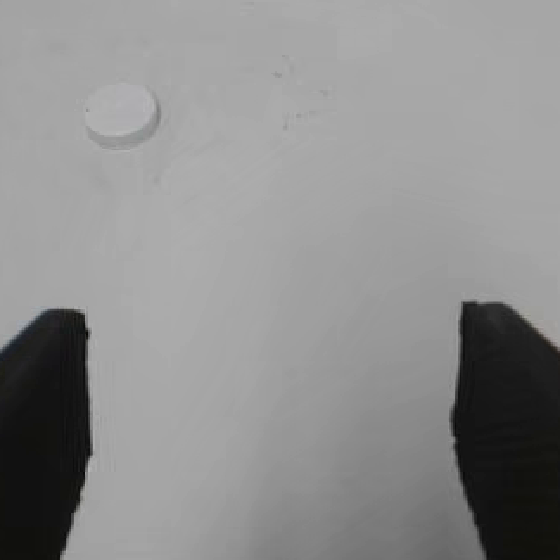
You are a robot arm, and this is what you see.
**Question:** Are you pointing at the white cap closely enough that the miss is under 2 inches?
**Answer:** Nope

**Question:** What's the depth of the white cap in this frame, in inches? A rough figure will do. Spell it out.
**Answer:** Eighteen inches

